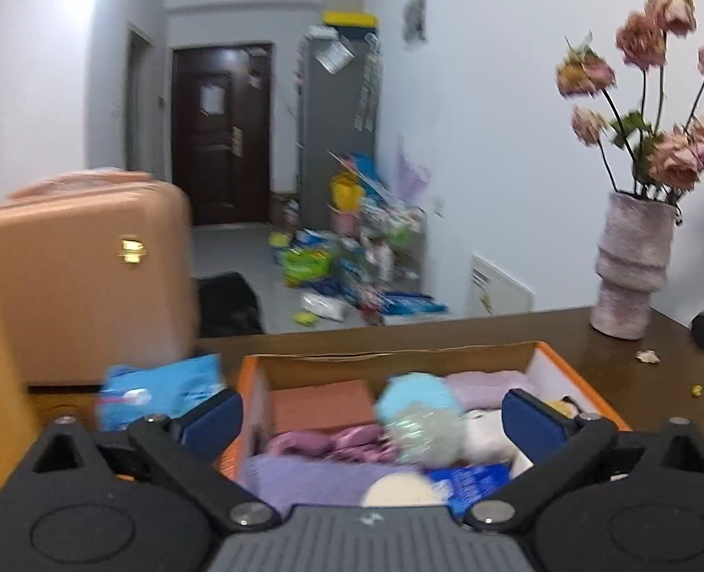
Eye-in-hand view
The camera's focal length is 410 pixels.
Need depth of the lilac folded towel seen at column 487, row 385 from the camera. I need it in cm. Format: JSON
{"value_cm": 42.1}

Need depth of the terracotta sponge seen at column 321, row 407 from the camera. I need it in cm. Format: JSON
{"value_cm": 39.5}

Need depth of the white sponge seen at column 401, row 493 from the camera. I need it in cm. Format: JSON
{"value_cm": 25.8}

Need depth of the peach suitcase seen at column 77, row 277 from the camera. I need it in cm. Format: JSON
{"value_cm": 38.7}

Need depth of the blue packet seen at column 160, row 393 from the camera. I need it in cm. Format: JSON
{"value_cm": 36.3}

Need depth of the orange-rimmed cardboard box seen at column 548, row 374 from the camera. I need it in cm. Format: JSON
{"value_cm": 41.8}

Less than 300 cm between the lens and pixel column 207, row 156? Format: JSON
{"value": false}

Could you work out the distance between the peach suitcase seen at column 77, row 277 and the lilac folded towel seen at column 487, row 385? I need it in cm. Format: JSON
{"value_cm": 46.6}

